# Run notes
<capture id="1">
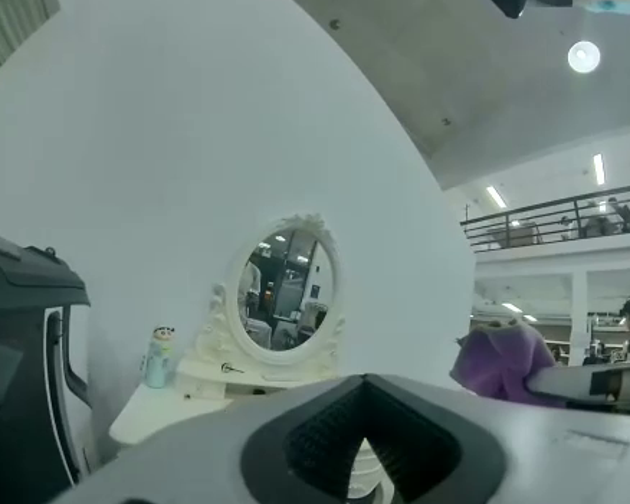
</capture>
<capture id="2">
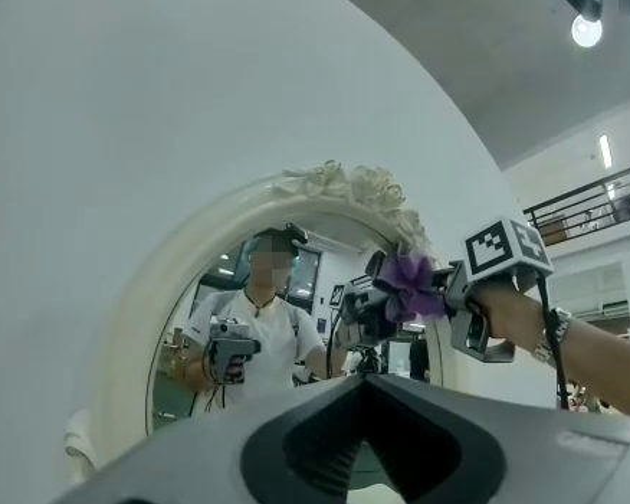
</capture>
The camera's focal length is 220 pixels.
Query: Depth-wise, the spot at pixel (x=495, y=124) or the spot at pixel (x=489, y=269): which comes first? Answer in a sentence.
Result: Looking at the spot at pixel (x=495, y=124) and the spot at pixel (x=489, y=269), what sits nearer the lens is the spot at pixel (x=489, y=269).
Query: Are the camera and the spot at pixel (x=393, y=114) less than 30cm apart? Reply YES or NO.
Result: NO
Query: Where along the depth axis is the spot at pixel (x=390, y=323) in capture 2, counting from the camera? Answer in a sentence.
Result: The scene depth at the spot at pixel (x=390, y=323) in capture 2 is 34.6cm.
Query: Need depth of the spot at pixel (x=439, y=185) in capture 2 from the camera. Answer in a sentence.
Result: Looking through the camera, the spot at pixel (x=439, y=185) in capture 2 is about 49.1cm away.
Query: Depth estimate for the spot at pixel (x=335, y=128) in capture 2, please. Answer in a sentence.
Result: The estimated depth of the spot at pixel (x=335, y=128) in capture 2 from the camera is 37.5cm.
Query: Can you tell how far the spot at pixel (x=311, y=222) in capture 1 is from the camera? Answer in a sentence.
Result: Measured from the camera, the spot at pixel (x=311, y=222) in capture 1 is 104.3cm away.
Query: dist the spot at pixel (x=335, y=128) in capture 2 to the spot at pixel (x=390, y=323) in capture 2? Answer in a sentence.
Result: Going straight from the spot at pixel (x=335, y=128) in capture 2 to the spot at pixel (x=390, y=323) in capture 2 covers 36.4cm.
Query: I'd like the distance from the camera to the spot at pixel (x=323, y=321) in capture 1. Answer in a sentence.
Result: In camera coordinates, the spot at pixel (x=323, y=321) in capture 1 has a depth of 105.4cm.
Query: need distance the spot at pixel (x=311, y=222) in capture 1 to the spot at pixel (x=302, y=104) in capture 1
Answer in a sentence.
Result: The real-world distance between the spot at pixel (x=311, y=222) in capture 1 and the spot at pixel (x=302, y=104) in capture 1 is approximately 72.0cm.
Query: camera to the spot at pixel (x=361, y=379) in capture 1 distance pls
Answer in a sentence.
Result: The spot at pixel (x=361, y=379) in capture 1 sits 9.2cm from the camera.
